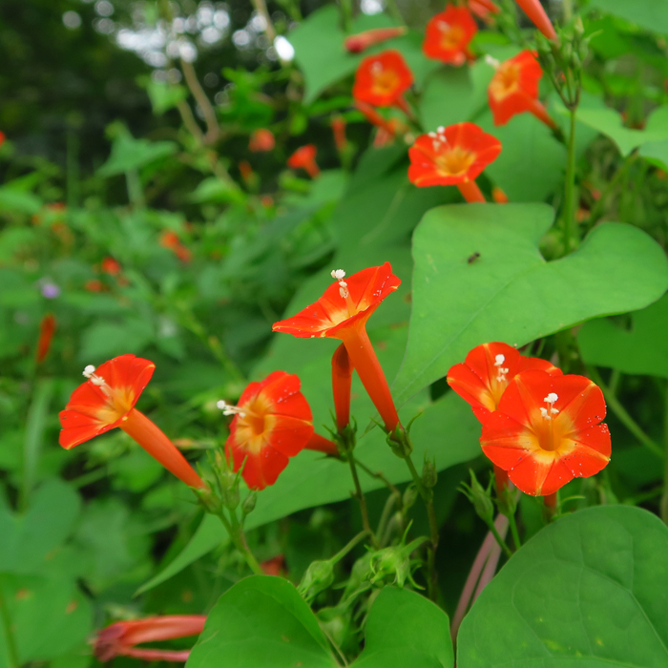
Q: What is the distance between the camera and the green stem at (571, 181)?
a) 0.182 m
b) 0.054 m
c) 0.099 m
A: a)
Q: Report the longest visible dimension of the unopened bud at (479, 498).
A: 0.010 m
Q: How far apart are the green leaf at (260, 629) and the long flower tube at (351, 327) in real space, point to point?
a) 0.059 m
b) 0.259 m
c) 0.123 m
A: a)
